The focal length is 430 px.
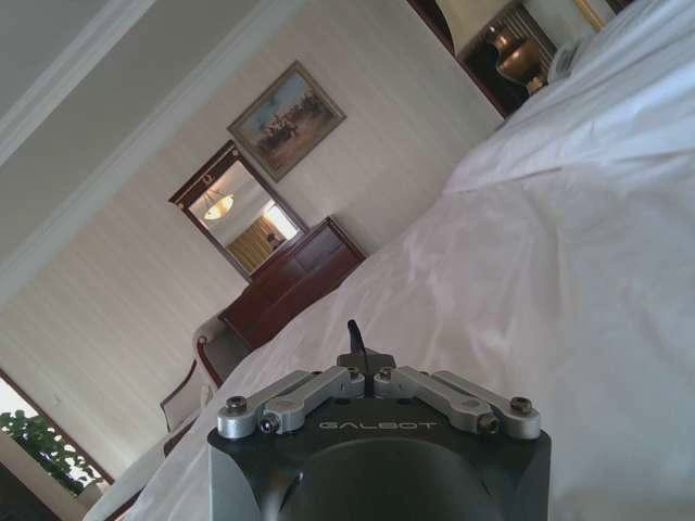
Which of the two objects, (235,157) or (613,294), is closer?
(613,294)

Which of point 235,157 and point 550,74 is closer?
point 550,74

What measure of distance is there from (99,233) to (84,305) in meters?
0.682

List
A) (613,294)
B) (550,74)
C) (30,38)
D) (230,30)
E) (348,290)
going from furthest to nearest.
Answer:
(230,30), (30,38), (550,74), (348,290), (613,294)

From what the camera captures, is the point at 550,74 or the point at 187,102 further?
the point at 187,102

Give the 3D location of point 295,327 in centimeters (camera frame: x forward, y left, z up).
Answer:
(146.4, 16.3, -22.0)

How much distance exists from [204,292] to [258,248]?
0.650 meters

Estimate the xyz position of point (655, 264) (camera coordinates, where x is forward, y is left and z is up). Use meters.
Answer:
(0.330, -0.244, -0.001)

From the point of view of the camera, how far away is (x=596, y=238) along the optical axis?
16.89 inches

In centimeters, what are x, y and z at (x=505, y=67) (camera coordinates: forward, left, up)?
(219.6, -84.1, 101.6)

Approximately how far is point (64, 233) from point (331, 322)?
11.890 ft

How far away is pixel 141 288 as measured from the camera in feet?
12.465

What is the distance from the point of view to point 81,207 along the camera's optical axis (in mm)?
3707

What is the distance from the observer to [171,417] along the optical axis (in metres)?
3.821

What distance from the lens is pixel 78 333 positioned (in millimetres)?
3882

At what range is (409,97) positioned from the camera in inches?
136.95

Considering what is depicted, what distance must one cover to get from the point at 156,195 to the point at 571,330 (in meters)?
3.848

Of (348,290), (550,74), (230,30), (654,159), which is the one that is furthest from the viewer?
(230,30)

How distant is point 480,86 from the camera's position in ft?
10.968

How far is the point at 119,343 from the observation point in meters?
3.880

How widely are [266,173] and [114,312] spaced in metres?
1.884

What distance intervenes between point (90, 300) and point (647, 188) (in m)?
4.293

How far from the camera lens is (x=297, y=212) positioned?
3646 millimetres
